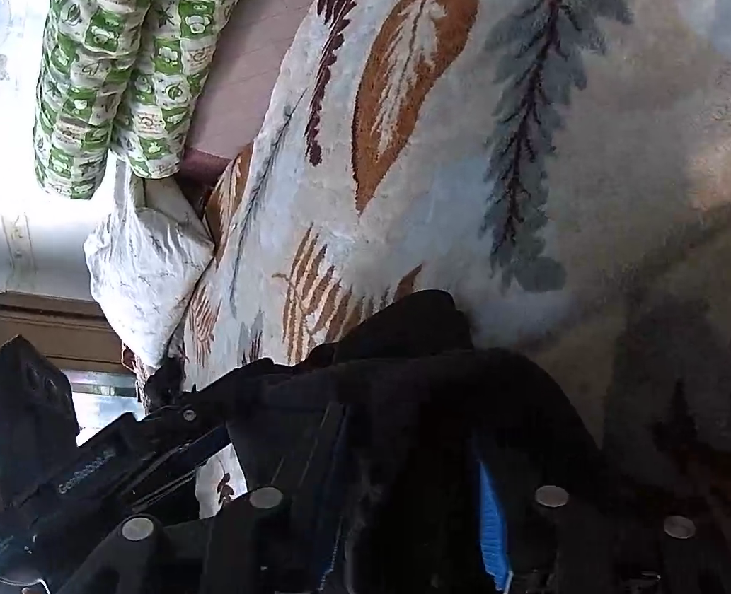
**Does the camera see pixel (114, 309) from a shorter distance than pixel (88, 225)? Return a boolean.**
True

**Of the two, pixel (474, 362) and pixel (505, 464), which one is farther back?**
Pixel (474, 362)

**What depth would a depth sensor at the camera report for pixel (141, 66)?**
37.9 cm

